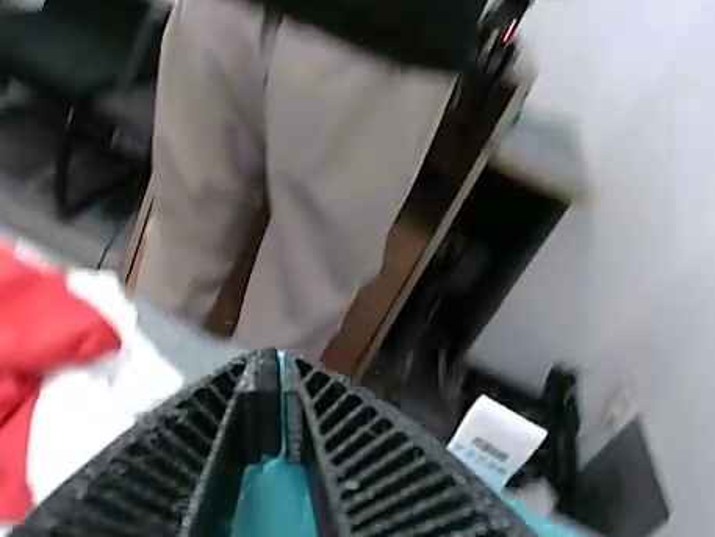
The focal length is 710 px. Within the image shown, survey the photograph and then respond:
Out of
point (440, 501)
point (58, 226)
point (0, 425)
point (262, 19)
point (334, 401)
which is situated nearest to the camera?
point (440, 501)

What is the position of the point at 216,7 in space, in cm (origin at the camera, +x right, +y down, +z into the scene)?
(-13.5, -25.1, 66.8)

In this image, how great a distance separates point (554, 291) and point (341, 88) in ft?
2.825

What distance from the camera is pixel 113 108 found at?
6.262 feet

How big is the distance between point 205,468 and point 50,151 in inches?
87.73

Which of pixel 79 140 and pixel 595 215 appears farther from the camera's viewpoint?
pixel 79 140

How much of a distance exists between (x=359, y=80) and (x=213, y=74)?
14.9cm

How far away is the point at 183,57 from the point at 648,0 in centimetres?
87.0

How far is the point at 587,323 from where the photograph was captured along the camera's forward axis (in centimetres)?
132.4

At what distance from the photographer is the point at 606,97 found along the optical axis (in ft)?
4.294

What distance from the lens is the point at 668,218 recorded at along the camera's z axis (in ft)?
3.860

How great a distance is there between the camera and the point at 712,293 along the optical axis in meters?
1.051

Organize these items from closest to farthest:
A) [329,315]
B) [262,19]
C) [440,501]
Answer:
[440,501] → [262,19] → [329,315]

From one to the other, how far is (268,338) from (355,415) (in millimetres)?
772

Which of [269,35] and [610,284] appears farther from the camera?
[610,284]

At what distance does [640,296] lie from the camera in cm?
119.8

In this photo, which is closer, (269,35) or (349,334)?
(269,35)

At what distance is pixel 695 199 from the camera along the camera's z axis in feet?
3.718

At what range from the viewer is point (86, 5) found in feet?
6.844

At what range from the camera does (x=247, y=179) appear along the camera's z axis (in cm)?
78.3

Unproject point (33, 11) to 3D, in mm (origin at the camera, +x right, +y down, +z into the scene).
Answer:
(-941, -746, 1991)

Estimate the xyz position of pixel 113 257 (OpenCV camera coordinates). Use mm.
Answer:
(-626, -28, 1788)
